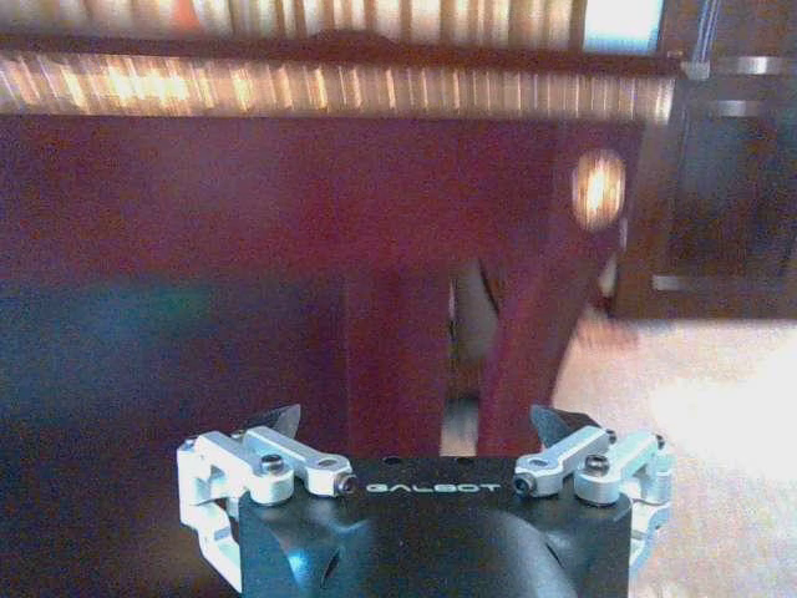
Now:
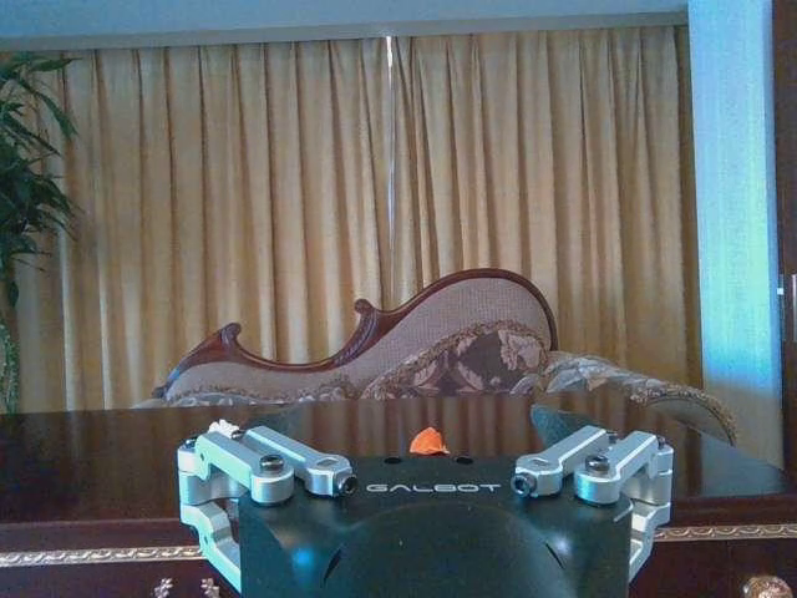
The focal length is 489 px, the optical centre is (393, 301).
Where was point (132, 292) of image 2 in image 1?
out of view
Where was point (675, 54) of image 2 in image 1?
out of view
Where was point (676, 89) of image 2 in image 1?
out of view
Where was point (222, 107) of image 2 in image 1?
out of view
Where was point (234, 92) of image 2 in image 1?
out of view
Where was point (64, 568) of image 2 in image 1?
out of view
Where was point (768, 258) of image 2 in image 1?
[649, 30]
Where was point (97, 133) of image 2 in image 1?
out of view
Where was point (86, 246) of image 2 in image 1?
out of view
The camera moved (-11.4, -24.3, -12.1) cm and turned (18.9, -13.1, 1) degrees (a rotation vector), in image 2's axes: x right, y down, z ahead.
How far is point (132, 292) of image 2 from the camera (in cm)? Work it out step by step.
Same point in image 1: out of view, so can't triangulate
Depth ~ 257.8 cm
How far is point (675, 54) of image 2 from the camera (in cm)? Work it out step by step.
Same point in image 1: out of view, so can't triangulate
Depth ~ 260.5 cm
